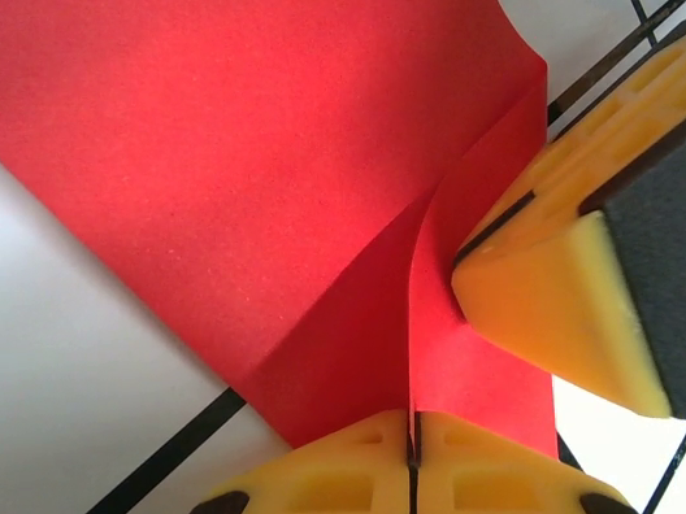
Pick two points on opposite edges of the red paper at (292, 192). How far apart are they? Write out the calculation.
Real size ~ 8.1 cm
Opposite edges: (34, 192), (498, 192)
Size in pixels = 498 - 34 = 464 px
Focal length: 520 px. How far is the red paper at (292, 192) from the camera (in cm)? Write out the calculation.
Distance = focal length * real size / size in pixels = 520 * 8.1 / 464 = 9.1 cm
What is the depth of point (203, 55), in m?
0.081
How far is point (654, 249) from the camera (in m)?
0.065
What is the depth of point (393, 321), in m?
0.094
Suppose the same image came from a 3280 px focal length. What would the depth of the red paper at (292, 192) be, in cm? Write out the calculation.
Distance = focal length * real size / size in pixels = 3280 * 8.1 / 464 = 57.3 cm
